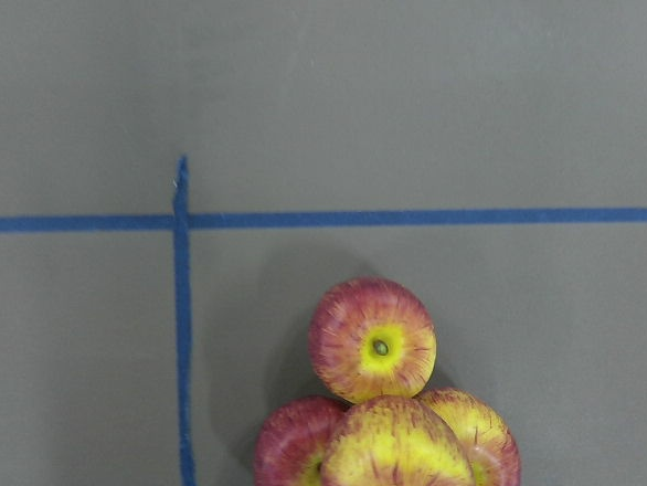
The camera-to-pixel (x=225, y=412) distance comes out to 320 millimetres.
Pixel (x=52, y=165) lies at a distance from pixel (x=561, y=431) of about 367 millimetres.
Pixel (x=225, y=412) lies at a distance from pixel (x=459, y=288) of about 169 millimetres.
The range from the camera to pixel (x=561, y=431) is 335 millimetres.
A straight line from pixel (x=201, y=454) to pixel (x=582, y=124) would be 328 millimetres long.
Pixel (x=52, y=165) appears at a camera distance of 316 millimetres.
